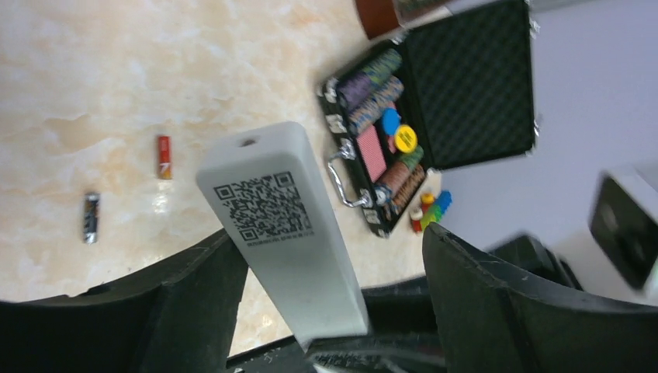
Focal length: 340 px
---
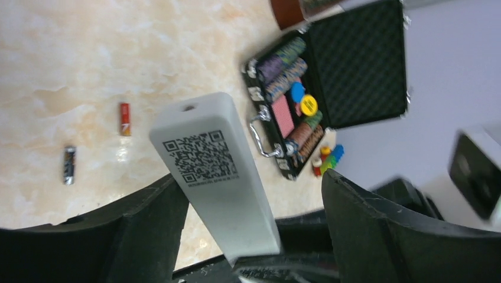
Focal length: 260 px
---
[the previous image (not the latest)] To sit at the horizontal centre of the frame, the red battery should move right.
